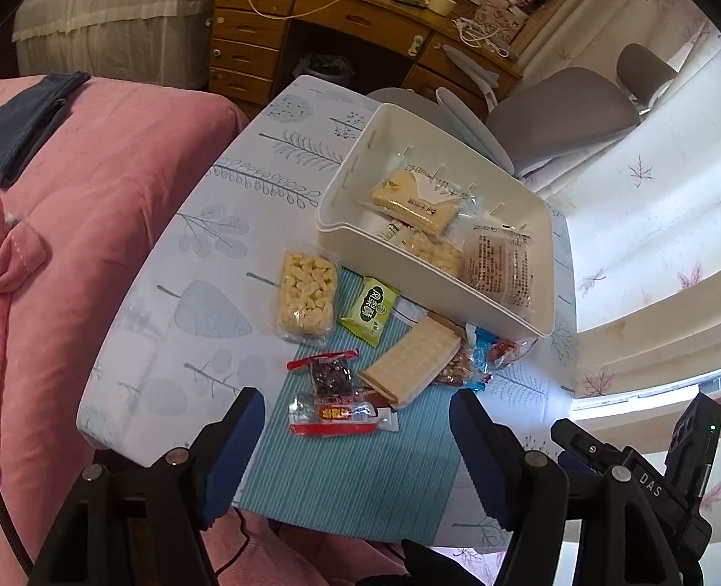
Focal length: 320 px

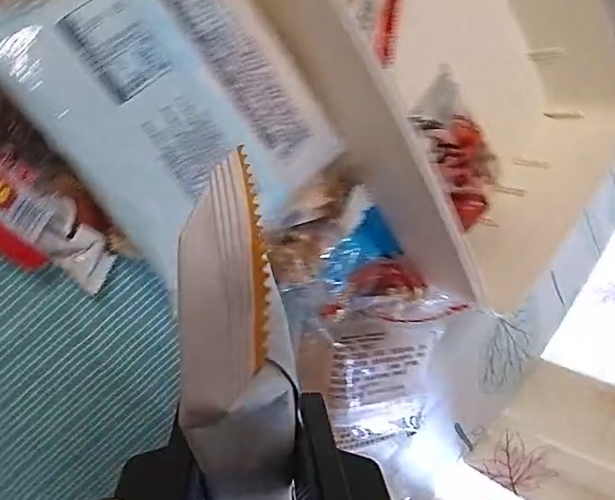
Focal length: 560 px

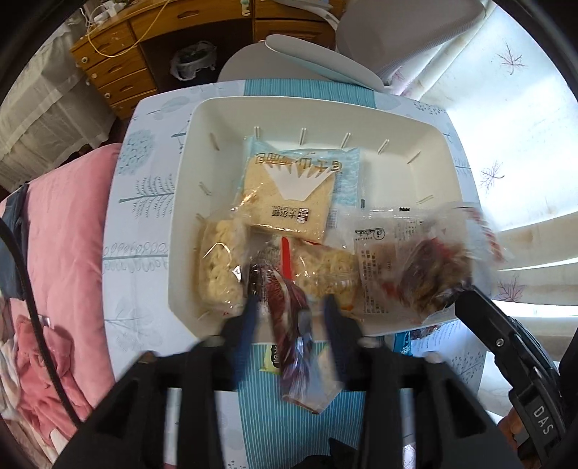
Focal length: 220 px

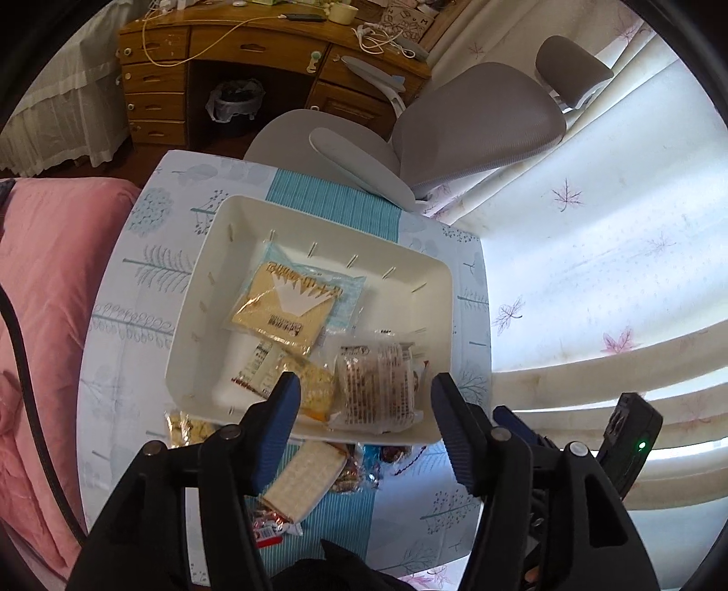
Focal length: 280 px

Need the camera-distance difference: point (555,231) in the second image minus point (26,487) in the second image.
0.089 m
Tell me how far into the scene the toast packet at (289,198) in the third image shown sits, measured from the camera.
0.232 m
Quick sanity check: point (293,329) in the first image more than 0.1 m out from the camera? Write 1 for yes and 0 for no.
1
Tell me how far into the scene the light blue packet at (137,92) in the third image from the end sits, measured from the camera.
0.218 m
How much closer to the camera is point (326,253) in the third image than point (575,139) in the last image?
0.056 m
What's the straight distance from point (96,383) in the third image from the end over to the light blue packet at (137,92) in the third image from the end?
0.160 m
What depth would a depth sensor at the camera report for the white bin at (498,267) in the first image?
0.347 m
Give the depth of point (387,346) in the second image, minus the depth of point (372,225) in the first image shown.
-0.088 m
